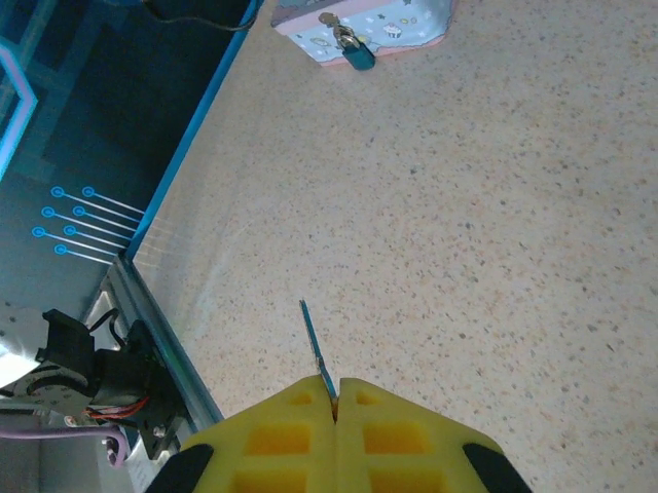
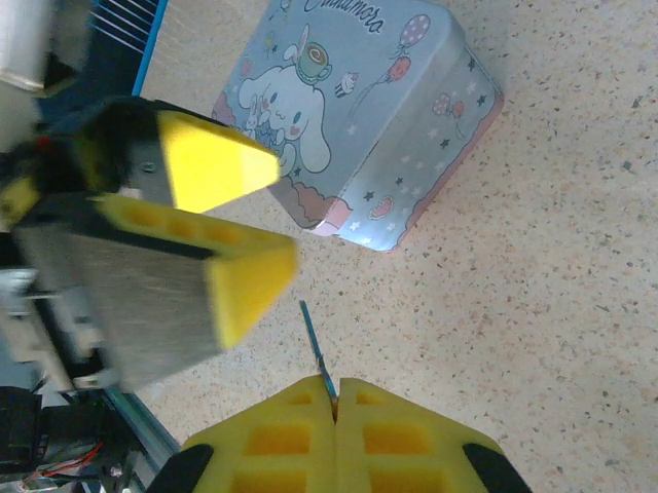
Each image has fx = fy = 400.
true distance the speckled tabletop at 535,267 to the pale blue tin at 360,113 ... 120 millimetres
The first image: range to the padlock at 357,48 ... 385 millimetres
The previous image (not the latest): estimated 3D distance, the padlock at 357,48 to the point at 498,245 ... 245 millimetres
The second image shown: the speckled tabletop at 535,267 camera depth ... 207 millimetres
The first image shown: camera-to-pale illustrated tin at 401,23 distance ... 335 millimetres
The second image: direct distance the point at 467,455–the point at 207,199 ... 187 millimetres
